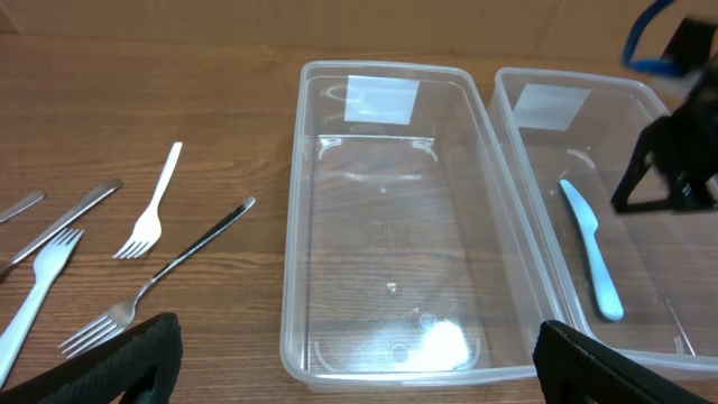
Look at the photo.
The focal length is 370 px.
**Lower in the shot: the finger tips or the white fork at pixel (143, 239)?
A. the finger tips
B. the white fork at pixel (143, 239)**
A.

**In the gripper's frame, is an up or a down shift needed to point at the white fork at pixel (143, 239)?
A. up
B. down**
B.

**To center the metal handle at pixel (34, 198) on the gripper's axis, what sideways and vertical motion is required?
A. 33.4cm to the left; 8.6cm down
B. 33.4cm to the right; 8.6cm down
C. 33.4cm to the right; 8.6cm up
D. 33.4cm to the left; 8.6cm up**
A.

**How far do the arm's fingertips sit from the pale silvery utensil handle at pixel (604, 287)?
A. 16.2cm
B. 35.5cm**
B.

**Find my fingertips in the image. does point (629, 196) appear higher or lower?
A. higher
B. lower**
A.

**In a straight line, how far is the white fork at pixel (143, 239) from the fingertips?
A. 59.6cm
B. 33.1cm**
B.

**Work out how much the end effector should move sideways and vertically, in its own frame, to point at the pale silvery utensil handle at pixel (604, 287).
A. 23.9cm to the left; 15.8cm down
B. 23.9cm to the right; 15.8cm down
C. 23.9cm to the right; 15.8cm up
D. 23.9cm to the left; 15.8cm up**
B.

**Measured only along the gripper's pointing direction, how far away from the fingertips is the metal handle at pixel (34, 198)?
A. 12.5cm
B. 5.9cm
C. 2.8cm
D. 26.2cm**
D.

